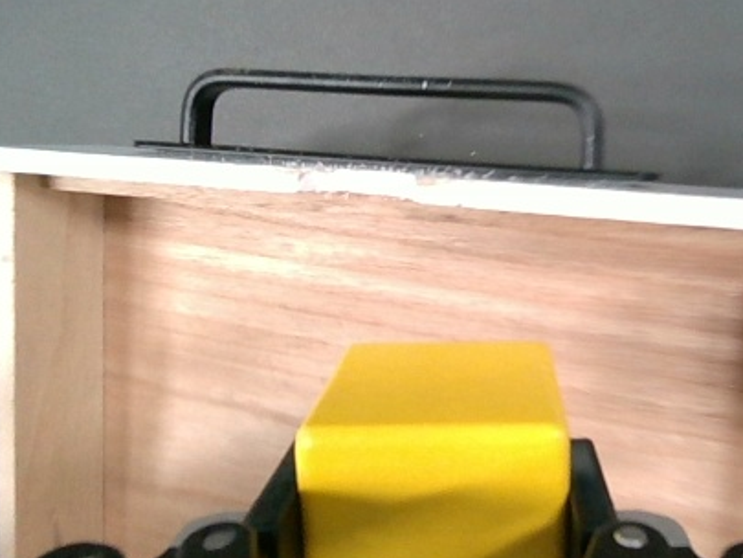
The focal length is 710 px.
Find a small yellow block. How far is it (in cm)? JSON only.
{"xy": [430, 450], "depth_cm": 12.6}
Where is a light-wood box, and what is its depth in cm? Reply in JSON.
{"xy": [182, 300], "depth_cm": 31.6}
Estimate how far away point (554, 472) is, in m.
0.13
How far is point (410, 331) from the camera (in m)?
0.30
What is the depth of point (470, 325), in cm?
29.5
